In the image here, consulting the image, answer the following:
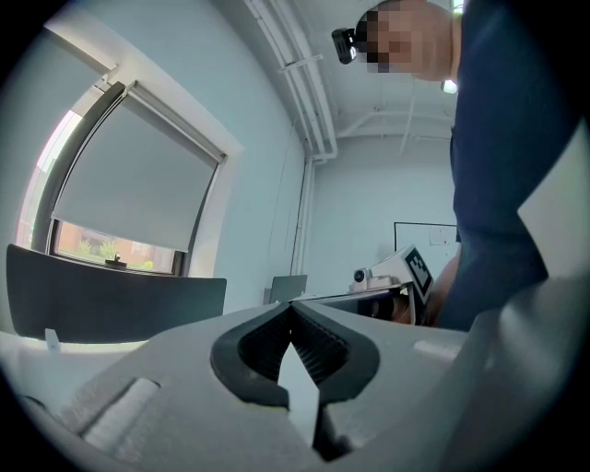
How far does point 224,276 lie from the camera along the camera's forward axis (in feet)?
2.241

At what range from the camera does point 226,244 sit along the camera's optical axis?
700 millimetres

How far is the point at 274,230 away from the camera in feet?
3.902

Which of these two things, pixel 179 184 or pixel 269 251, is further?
pixel 269 251

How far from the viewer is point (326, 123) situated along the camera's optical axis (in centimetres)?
146.4

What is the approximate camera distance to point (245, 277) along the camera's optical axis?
85.2cm

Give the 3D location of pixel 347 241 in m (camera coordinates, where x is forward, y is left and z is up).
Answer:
(1.779, -0.706, -0.087)

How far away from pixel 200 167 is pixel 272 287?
932 mm

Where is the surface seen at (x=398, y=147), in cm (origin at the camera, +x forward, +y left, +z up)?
(189.8, -187.3, 156.9)

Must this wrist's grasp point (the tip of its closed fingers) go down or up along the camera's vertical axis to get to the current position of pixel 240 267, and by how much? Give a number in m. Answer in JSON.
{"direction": "down", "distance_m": 0.149}

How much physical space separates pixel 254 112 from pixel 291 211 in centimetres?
101.1

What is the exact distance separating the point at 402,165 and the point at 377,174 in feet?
1.686

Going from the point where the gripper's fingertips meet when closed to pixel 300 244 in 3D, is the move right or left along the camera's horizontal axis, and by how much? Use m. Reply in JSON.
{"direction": "right", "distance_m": 0.076}

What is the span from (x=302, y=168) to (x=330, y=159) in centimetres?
69.4

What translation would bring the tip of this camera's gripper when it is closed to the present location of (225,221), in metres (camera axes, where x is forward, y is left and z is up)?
(0.580, 0.369, 0.121)

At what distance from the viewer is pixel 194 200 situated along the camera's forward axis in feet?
2.346

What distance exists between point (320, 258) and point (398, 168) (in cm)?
193.1

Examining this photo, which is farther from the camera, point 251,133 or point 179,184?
point 251,133

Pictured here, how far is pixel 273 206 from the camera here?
1160 mm

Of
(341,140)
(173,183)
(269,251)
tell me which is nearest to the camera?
(173,183)

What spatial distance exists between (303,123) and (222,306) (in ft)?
6.679

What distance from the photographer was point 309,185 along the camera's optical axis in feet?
6.114

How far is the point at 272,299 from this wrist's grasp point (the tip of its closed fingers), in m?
0.973

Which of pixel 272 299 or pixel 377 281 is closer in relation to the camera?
pixel 377 281

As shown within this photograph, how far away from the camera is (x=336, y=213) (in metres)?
1.918

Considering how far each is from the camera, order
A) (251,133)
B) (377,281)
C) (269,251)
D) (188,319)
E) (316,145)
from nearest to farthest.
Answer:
(377,281) → (188,319) → (251,133) → (269,251) → (316,145)

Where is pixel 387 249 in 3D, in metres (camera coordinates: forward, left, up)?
(1.596, -1.209, -0.192)
